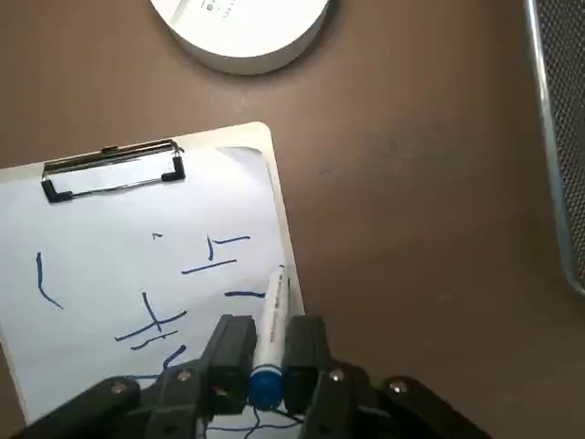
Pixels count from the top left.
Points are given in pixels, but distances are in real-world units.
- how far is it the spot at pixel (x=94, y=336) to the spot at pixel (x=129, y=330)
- 2.6 cm
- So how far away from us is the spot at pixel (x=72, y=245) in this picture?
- 25.0 cm
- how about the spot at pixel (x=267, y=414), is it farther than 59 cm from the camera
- No
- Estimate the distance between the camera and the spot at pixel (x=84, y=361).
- 26.2 cm
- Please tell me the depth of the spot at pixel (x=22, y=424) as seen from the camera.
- 26.8 cm
